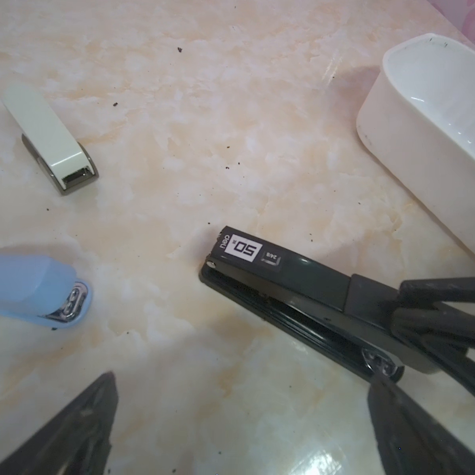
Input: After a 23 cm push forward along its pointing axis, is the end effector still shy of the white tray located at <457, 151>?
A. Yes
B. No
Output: B. No
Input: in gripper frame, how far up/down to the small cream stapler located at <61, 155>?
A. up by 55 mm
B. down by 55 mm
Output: A. up by 55 mm
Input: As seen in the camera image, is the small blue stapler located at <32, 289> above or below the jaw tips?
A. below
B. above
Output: B. above
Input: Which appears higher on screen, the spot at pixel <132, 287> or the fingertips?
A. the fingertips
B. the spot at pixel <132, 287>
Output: B. the spot at pixel <132, 287>
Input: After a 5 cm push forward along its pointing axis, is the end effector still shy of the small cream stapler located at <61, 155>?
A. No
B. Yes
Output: B. Yes
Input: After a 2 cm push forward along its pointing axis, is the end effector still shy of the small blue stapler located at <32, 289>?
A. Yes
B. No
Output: A. Yes
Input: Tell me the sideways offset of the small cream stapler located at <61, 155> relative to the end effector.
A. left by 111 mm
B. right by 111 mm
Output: A. left by 111 mm
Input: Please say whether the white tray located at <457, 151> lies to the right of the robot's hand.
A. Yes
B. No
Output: A. Yes
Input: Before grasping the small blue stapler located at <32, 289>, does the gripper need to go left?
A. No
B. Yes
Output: B. Yes
